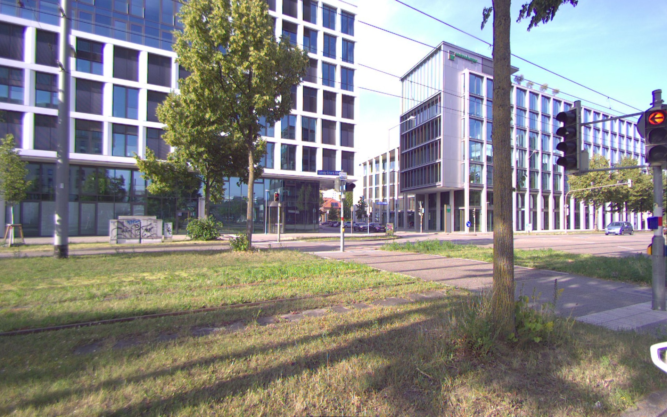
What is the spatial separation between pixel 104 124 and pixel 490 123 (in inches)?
1397

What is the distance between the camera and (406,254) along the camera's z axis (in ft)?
39.6

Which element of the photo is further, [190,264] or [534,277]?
[190,264]

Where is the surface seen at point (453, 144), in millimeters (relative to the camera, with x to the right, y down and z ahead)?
(18415, -10033, 53730)

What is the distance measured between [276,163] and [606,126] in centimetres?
7786

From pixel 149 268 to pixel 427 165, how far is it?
54034 mm

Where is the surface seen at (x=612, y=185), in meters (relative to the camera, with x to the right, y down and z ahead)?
(41.51, -3.68, 51.29)

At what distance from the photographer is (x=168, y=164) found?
21.0 m

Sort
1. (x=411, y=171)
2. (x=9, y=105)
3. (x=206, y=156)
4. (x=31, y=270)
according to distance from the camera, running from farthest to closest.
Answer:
1. (x=411, y=171)
2. (x=9, y=105)
3. (x=206, y=156)
4. (x=31, y=270)

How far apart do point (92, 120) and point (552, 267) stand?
35822 millimetres

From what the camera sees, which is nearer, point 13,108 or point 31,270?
point 31,270

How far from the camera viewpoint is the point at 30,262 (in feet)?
30.9

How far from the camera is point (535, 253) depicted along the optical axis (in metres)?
12.4

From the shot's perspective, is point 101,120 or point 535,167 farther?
point 535,167

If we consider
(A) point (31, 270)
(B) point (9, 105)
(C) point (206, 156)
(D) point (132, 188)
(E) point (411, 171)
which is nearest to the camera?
(A) point (31, 270)

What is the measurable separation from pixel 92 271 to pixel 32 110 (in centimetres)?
2960

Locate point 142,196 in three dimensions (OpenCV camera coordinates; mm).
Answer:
(-19150, -1363, 33918)

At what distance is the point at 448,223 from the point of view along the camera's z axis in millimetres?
52026

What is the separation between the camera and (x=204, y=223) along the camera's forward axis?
73.2ft

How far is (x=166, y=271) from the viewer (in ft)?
27.2

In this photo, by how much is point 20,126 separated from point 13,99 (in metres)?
2.07

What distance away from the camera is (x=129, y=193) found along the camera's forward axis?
3332 cm

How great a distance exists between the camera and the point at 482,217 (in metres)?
55.6
